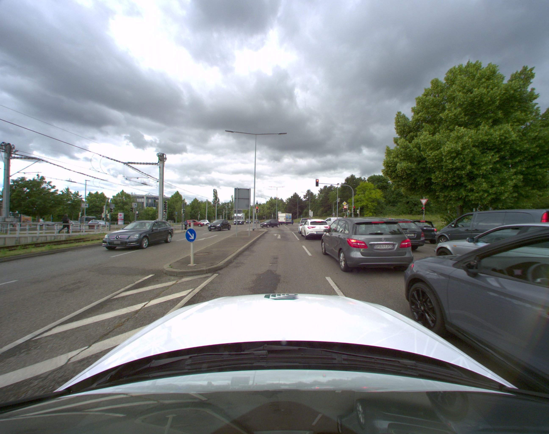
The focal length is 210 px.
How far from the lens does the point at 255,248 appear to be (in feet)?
33.8

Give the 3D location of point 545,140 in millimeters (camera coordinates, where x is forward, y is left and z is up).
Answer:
(11669, -15185, 4214)

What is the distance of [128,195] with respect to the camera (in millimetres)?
73863

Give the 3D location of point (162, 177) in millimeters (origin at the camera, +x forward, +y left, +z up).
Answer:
(20893, 11756, 3825)

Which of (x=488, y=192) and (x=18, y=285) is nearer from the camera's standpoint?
(x=18, y=285)

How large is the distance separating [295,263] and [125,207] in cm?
7483

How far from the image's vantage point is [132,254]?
358 inches

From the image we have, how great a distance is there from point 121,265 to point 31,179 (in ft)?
112

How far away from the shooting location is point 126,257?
8.16 m

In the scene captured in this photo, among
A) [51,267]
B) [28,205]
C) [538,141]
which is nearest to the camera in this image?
[51,267]

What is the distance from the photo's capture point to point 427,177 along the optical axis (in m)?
14.9

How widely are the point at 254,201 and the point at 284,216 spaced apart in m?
35.3

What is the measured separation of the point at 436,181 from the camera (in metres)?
13.7

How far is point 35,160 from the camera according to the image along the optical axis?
19644mm

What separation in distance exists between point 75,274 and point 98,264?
1.39 m

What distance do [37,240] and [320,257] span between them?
66.0 ft

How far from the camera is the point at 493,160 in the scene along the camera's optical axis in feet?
39.2

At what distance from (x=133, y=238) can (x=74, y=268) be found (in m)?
3.97

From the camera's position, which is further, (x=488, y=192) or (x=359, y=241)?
(x=488, y=192)

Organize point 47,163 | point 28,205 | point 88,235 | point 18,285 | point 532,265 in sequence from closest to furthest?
point 532,265 < point 18,285 < point 88,235 < point 47,163 < point 28,205

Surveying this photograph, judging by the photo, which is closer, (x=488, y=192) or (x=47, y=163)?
(x=488, y=192)

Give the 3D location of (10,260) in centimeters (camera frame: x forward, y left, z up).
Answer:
(771, 1007, -164)

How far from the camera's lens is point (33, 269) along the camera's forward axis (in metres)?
6.42
